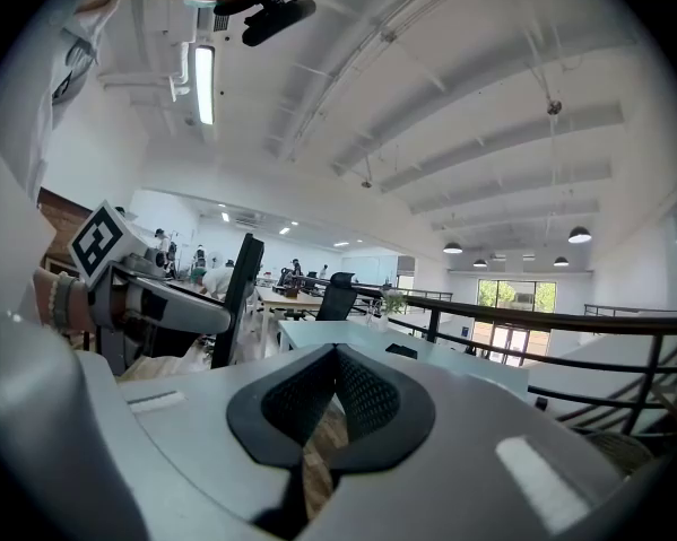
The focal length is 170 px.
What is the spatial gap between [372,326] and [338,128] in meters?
3.189

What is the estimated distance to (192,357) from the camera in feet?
4.971

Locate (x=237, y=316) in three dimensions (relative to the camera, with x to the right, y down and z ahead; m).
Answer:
(-0.100, 0.047, 0.153)

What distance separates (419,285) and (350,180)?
14.150ft

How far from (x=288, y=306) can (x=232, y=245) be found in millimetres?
5227

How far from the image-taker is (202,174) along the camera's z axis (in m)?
2.498

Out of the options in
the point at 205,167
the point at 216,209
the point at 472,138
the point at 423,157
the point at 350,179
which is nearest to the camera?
the point at 472,138

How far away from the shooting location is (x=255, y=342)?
227.8 centimetres

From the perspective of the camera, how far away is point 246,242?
166 millimetres

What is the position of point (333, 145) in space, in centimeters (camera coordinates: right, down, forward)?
(-8.5, -248.7, 288.4)

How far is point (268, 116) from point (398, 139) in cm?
236.0

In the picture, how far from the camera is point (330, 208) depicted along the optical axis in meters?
3.934

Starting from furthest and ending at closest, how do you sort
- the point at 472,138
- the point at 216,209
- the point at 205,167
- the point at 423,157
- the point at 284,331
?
the point at 216,209
the point at 423,157
the point at 205,167
the point at 472,138
the point at 284,331

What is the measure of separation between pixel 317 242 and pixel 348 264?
133.5 cm

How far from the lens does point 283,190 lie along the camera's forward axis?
3.359m

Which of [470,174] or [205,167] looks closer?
[205,167]

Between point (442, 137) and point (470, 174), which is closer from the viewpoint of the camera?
point (442, 137)

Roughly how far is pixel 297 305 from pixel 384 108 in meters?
3.136

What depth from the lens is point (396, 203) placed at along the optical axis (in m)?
4.869

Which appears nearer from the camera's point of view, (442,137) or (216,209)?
(442,137)

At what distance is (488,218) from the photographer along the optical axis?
410.4 cm

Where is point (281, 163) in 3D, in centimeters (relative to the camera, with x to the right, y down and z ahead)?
(-124.4, -235.3, 322.8)

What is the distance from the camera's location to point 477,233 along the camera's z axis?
4.902 m
